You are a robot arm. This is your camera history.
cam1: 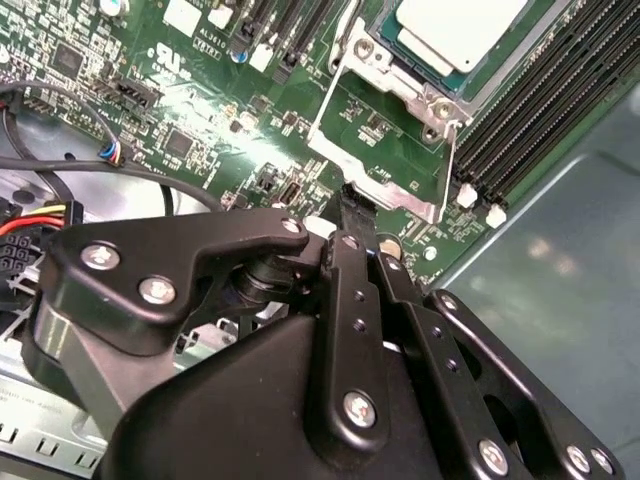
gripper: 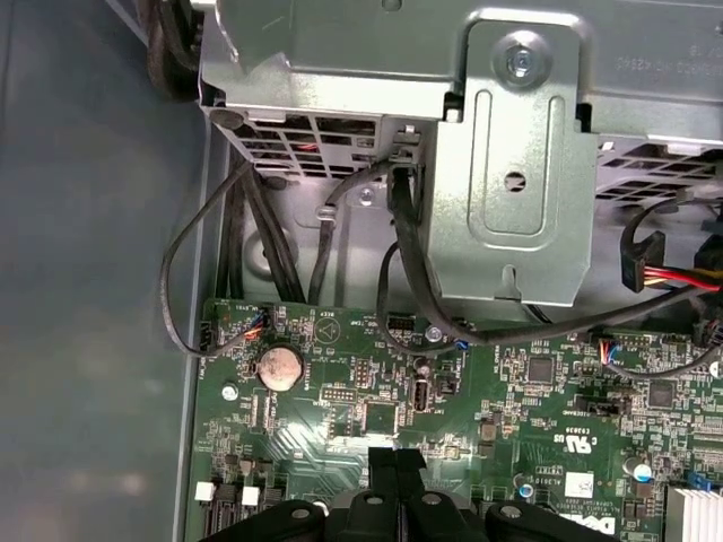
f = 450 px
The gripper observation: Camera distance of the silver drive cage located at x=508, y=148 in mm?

132

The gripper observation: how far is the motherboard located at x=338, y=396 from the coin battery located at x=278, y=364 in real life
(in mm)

32

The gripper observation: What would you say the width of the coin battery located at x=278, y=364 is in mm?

22

